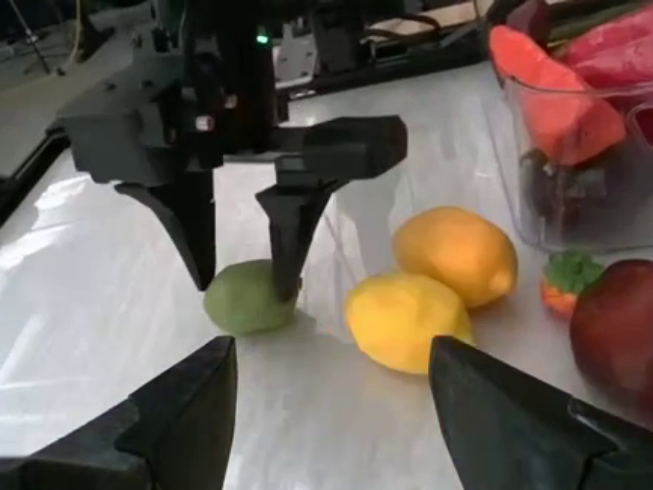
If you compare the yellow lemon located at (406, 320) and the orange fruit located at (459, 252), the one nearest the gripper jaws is the yellow lemon.
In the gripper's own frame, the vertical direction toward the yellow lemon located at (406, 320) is down.
